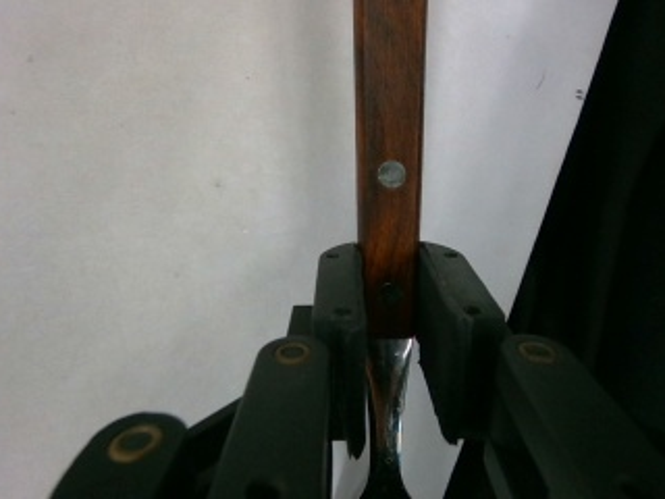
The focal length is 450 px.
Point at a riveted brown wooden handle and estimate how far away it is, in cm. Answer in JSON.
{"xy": [385, 217], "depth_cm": 8.4}
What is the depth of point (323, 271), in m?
0.085
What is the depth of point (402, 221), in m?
0.085
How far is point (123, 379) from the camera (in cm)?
11.4
